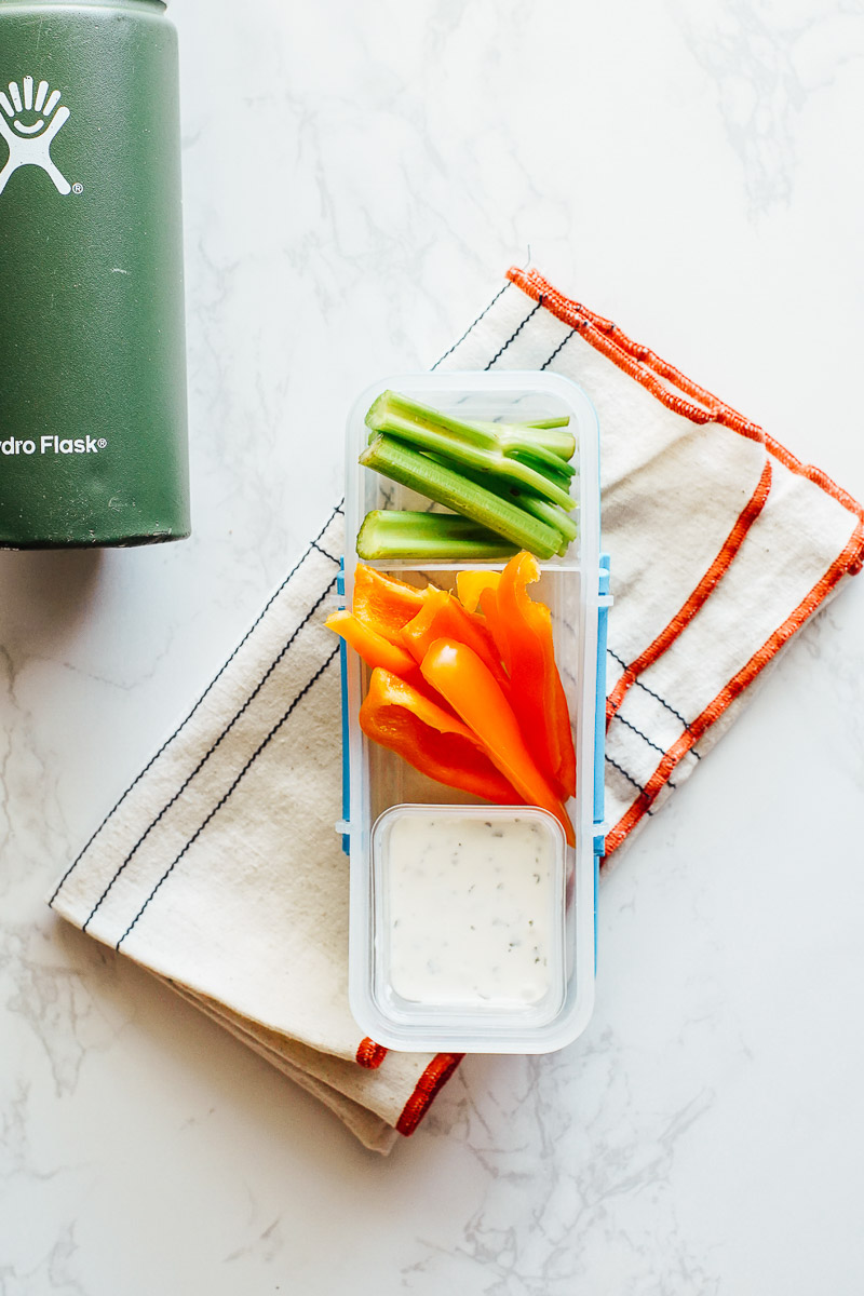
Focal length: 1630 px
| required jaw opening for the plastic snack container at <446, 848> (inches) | 3 |
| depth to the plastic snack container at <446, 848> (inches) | 19 |
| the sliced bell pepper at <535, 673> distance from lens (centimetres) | 48 |
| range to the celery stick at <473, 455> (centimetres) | 48 |
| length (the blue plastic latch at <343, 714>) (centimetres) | 9 |
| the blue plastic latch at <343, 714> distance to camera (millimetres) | 499 |
